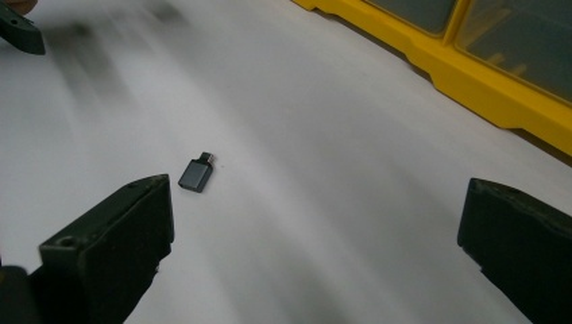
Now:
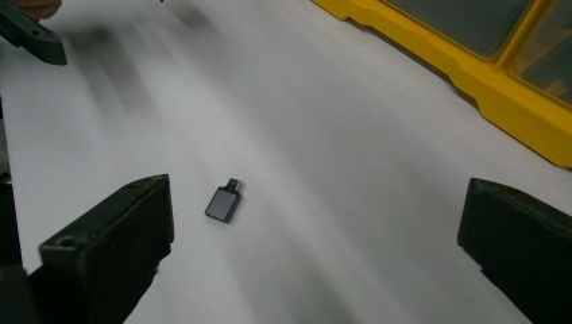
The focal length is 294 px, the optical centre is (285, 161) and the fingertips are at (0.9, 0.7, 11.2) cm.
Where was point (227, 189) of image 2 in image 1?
[199, 161]
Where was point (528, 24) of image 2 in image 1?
[465, 1]
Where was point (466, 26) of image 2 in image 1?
[415, 6]
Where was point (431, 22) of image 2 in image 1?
[386, 5]
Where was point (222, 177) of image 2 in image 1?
[194, 151]
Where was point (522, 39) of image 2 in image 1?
[463, 15]
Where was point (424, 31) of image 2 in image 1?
[381, 14]
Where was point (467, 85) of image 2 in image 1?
[421, 61]
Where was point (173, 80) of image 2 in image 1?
[148, 69]
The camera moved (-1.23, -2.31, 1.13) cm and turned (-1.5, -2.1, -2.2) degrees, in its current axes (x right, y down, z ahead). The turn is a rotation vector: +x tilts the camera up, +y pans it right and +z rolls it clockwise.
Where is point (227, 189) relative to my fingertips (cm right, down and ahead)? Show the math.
Same point in image 1: (199, 161)
Lens distortion: small
Without the rotation = (199, 161) rotated by (1.5, 2.1, 2.2) degrees = (211, 150)
Parallax in y = 150 - 189 = -39 px
Pixels from centre = 150 - 161 = -11 px
Depth = (focal length * move down - pixels from centre * move ahead) / parallax = (294 * (-2.31) - (-11) * 1.13) / (-39) = (-679.14 - (-12.43)) / (-39) = -666.71 / (-39) = 17.1 cm
Right of the camera = (x - centre x) * depth / focal length = (227 - 285) * 17.1 / 294 = -3.4 cm
Down from the camera = (y - centre y) * depth / focal length = (189 - 161) * 17.1 / 294 = 1.6 cm
Offset = (right, down, depth) - fingertips = (-3.4, 1.6, 17.1) - (0.9, 0.7, 11.2) = (-4.3, 0.9, 5.9) cm
Between the fingers? no
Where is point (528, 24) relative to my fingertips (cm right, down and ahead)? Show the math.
Same point in image 1: (465, 1)
Lens distortion: small
Without the rotation = (465, 1) rotated by (1.5, 2.1, 2.2) degrees = (489, -6)
Parallax in x = 489 - 528 = -39 px
Pixels from centre = 489 - 285 = 204 px
Depth = (focal length * move right - pixels from centre * move ahead) / parallax = (294 * (-1.23) - 204 * 1.13) / (-39) = (-361.62 - 230.52) / (-39) = -592.14 / (-39) = 15.2 cm
Right of the camera = (x - centre x) * depth / focal length = (528 - 285) * 15.2 / 294 = 12.6 cm
Down from the camera = (y - centre y) * depth / focal length = (24 - 161) * 15.2 / 294 = -7.1 cm
Offset = (right, down, depth) - fingertips = (12.6, -7.1, 15.2) - (0.9, 0.7, 11.2) = (11.7, -7.8, 4.0) cm
Between the fingers? no
